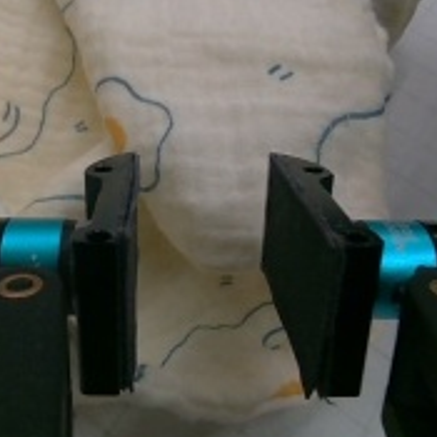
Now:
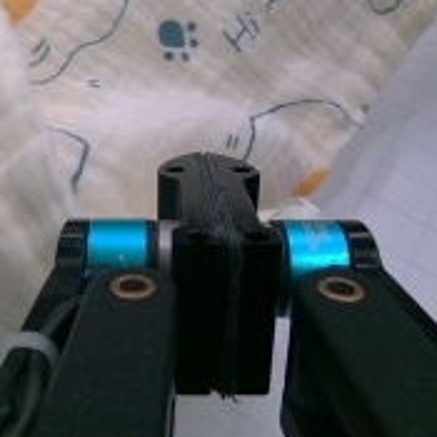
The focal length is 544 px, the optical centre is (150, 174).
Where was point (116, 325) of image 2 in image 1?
on the gripper
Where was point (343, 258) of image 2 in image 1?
on the gripper
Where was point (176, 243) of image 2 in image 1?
on the gripper
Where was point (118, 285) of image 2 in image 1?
on the gripper
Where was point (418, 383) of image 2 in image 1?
on the gripper
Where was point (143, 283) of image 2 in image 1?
on the gripper
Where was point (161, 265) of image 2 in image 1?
on the gripper
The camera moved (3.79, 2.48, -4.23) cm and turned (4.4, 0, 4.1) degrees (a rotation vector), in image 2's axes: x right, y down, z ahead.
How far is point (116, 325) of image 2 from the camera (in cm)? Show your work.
In image 1: it moves with the camera, so can't triangulate
Depth ≈ 6.4 cm
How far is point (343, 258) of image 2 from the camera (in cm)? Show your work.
In image 1: it moves with the camera, so can't triangulate
Depth ≈ 8.0 cm
